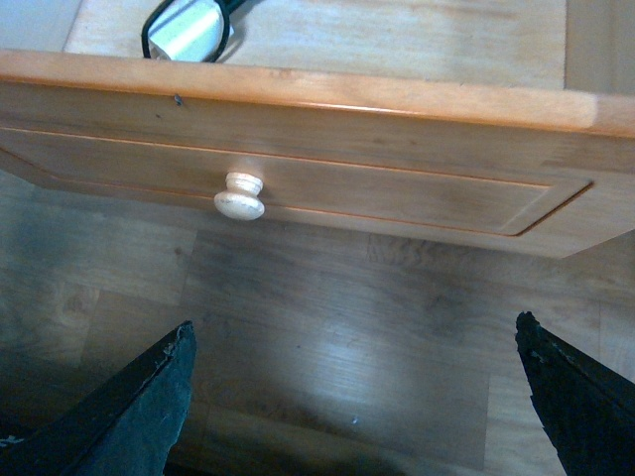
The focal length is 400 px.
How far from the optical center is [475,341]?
47.4 centimetres

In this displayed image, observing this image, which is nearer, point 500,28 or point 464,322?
point 500,28

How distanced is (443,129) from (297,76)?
50 mm

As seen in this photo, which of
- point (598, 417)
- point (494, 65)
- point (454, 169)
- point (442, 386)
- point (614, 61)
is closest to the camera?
point (598, 417)

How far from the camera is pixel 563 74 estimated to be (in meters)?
0.234

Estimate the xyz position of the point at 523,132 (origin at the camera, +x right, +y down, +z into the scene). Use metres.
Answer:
(0.064, -0.034, 0.121)

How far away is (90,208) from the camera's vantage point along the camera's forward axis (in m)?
0.585

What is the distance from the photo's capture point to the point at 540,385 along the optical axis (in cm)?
9.0

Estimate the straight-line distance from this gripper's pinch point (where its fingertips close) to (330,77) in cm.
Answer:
8.1

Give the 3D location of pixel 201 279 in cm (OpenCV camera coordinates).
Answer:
(-15.7, 4.9, 53.3)

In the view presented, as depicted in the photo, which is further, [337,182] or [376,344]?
[376,344]

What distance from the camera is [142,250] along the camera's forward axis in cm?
55.4

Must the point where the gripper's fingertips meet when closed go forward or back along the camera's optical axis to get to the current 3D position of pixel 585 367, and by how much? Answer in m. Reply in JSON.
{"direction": "back", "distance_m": 0.021}

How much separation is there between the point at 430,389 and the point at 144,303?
0.386 m

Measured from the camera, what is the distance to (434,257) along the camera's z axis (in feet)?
1.667

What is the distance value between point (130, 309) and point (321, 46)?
1.436 ft

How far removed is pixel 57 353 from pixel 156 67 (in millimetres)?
541

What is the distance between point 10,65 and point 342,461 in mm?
471

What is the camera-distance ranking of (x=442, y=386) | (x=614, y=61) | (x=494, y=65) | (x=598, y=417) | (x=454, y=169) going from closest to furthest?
(x=598, y=417), (x=454, y=169), (x=614, y=61), (x=494, y=65), (x=442, y=386)

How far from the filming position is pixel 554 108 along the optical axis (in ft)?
0.387

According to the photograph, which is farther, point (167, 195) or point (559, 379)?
point (167, 195)

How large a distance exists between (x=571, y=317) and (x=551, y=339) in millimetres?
458

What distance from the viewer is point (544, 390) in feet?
0.291

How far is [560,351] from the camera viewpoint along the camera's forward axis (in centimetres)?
8.4

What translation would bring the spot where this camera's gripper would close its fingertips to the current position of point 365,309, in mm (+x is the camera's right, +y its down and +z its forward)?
(52, 62, 398)

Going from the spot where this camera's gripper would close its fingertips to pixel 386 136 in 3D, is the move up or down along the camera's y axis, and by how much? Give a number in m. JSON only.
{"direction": "up", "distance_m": 0.059}

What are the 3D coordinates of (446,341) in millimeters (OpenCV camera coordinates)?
(156, 120, 478)
